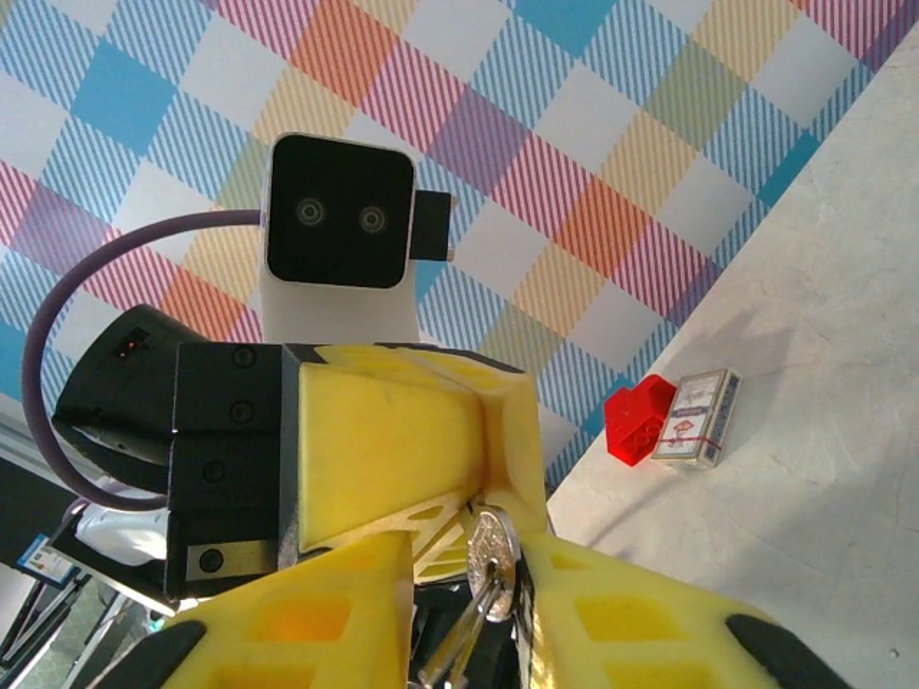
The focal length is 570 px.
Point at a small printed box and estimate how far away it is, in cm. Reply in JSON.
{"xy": [704, 402], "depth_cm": 48.2}
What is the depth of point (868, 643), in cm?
28.7
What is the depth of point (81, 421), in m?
0.204
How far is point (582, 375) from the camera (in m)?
0.713
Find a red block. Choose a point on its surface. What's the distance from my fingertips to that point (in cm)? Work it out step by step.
Where the fingertips would meet: at (461, 559), depth ≈ 9.3 cm
Red block: at (636, 412), depth ≈ 54.5 cm
Forward = object depth − fingertip depth = 54.5 − 9.3 = 45.2 cm
Right of the fingertips ≈ 17.6 cm
Down from the fingertips ≈ 2.9 cm
Total distance = √(forward² + right² + down²) = √(45.2² + 17.6² + 2.9²) = 48.6 cm
